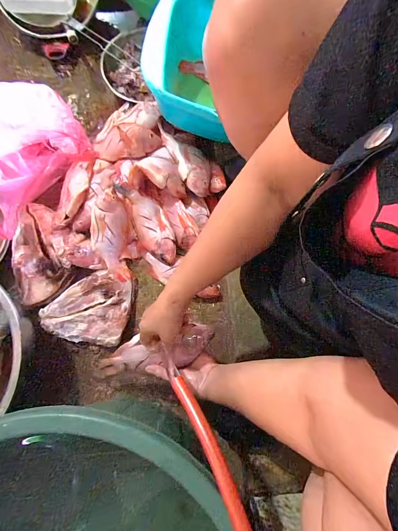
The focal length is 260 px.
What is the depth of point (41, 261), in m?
0.578
